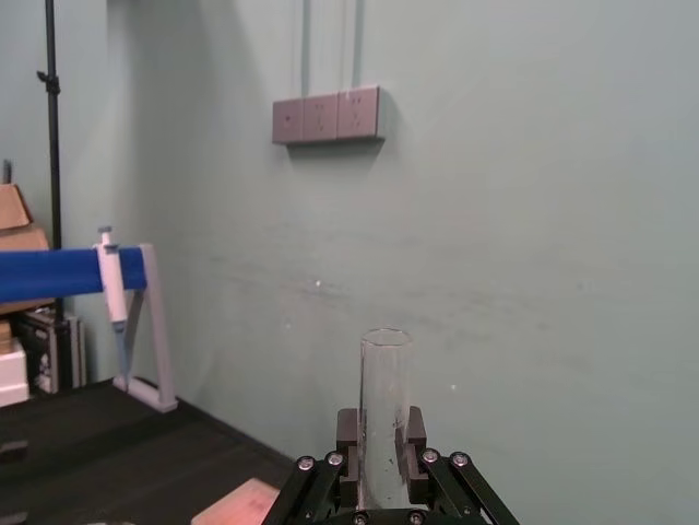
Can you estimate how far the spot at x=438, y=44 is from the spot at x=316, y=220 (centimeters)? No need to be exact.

40 centimeters

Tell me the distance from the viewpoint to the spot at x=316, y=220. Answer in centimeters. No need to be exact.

92 centimeters

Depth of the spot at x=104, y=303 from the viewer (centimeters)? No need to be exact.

154 centimeters

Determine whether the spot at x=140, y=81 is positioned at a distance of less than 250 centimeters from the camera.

yep

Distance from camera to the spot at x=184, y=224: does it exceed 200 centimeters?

nope

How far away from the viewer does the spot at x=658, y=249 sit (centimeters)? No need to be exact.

57 centimeters

